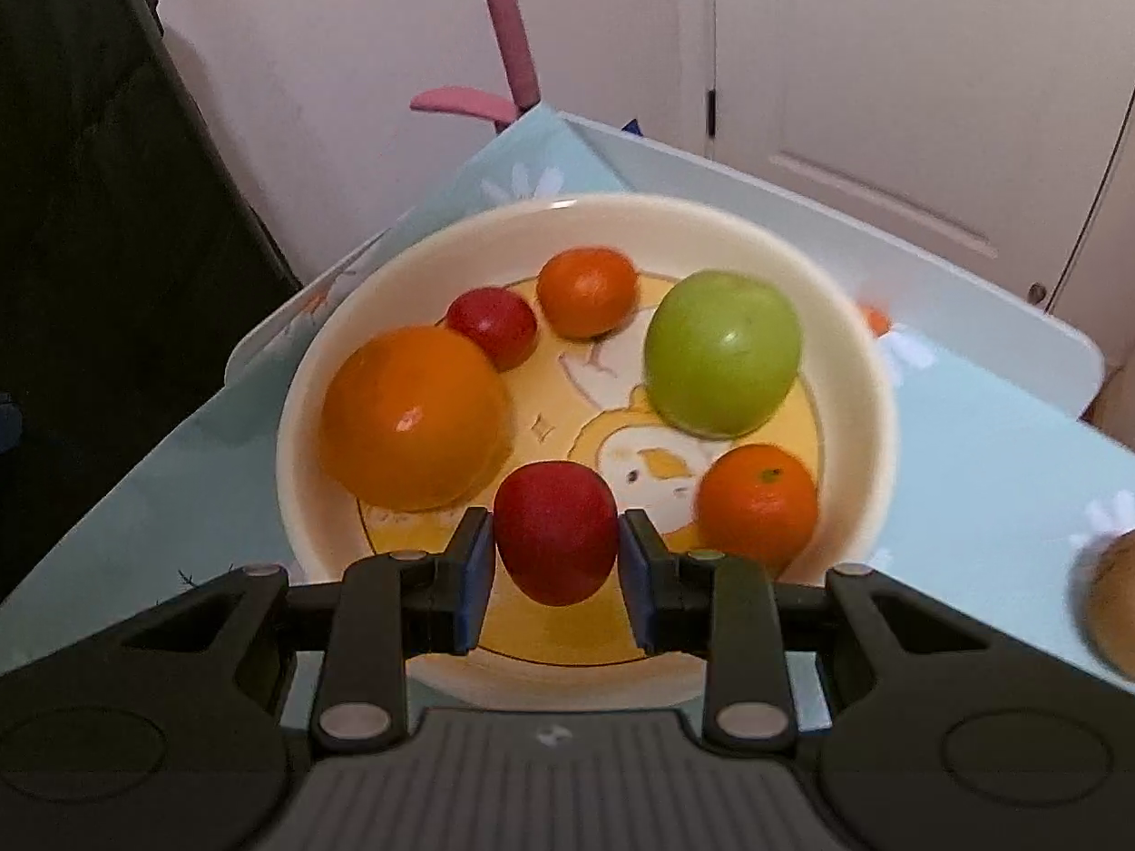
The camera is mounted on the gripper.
Prompt: What should the robot do to move the green apple @ (720, 349) to where the smooth orange fruit @ (417, 410) is? Give the distances along the camera's left/right, up/down and forward/back.
Response: 8.9 cm left / 1.8 cm down / 0.9 cm back

Prompt: Does the green apple measure less than 3 cm in width? Write 1 for yes and 0 for no.
Response: 0

Prompt: Is the 11 cm opening of the gripper wide enough for the smooth orange fruit @ (417, 410)? Write 1 for yes and 0 for no.
Response: 1

